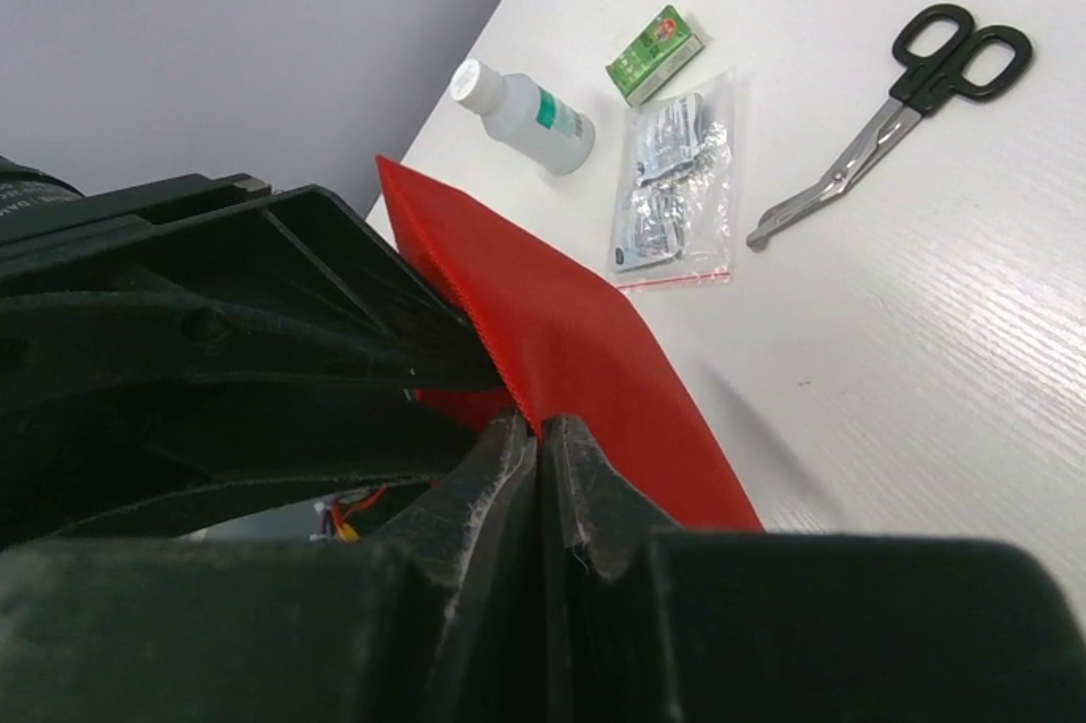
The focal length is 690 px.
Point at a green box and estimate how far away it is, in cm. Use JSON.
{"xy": [667, 43], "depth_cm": 42.9}
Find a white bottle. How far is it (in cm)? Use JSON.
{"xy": [531, 121], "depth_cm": 43.8}
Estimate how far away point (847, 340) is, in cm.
31.8
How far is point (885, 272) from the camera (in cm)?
31.4
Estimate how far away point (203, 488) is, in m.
0.165
